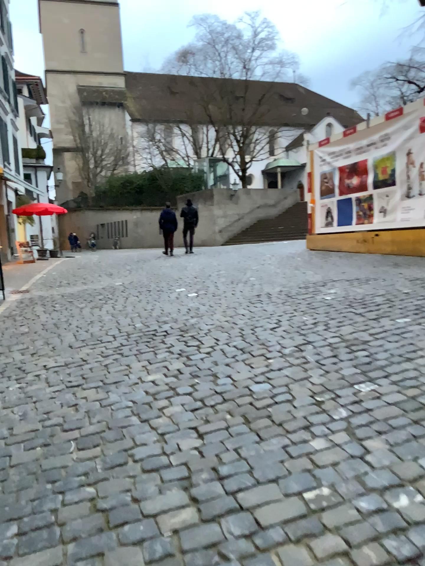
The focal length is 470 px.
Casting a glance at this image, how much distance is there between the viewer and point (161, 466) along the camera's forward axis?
93.3 inches

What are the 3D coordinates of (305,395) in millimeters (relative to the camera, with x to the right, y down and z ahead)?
(608, 771, 3033)

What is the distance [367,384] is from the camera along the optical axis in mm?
3100

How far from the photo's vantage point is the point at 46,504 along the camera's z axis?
214 centimetres

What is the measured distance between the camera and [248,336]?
441 cm

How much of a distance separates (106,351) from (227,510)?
2.68 metres

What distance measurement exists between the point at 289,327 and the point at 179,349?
110 cm

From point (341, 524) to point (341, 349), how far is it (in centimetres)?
209

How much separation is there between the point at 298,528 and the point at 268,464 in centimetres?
47

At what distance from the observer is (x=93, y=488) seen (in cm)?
223

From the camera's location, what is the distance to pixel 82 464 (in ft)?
8.07

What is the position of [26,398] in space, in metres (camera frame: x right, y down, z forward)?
(-1.36, 0.89, 3.45)

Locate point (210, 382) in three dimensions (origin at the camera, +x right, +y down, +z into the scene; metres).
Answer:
(-0.01, 0.77, 3.41)

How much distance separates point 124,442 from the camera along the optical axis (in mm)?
2660

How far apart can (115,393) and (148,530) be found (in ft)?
5.09

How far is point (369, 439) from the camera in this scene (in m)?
2.42

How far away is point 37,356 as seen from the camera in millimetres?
4492

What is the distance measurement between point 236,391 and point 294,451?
865 mm
